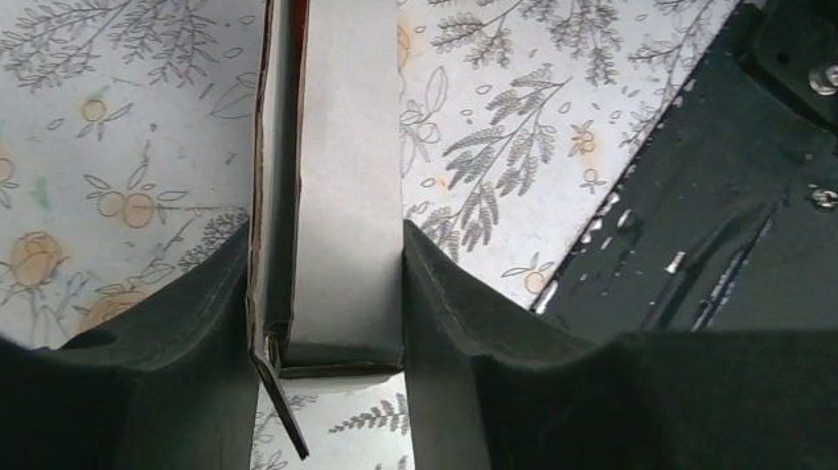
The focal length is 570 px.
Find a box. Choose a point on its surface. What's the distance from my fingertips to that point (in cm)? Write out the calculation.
Where the fingertips would meet: at (335, 230), depth: about 14.9 cm
Box: at (327, 200), depth: about 12.0 cm
Forward = object depth - fingertip depth = 12.0 - 14.9 = -2.9 cm
Right of the fingertips: about -0.1 cm
Down from the fingertips: about -1.0 cm
Straight-line distance = sqrt(forward^2 + right^2 + down^2) = sqrt((-2.9)^2 + (-0.1)^2 + (-1.0)^2) = 3.1 cm
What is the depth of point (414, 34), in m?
0.241
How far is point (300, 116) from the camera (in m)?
0.127
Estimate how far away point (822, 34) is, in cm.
25.8
